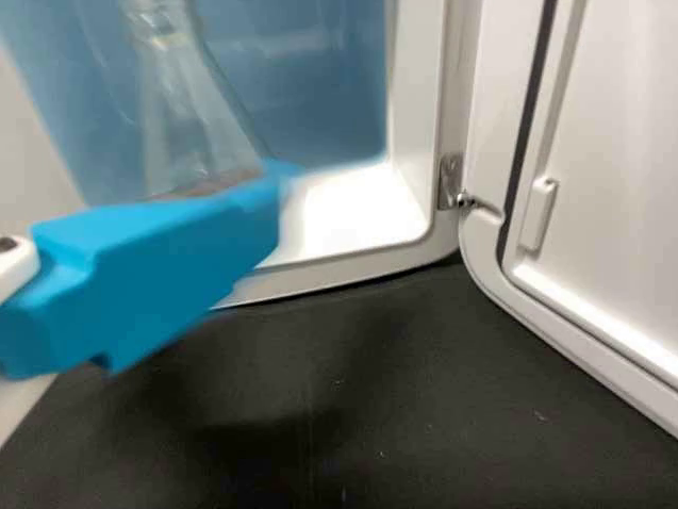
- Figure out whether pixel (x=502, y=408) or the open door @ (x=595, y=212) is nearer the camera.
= open door @ (x=595, y=212)
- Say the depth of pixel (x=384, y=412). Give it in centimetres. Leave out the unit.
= 22.1
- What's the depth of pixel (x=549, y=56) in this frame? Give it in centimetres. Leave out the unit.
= 16.9
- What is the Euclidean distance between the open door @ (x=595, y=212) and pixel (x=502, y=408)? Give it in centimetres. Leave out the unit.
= 9.6
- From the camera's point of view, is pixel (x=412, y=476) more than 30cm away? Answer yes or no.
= no
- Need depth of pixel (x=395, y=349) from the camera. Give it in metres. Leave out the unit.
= 0.246
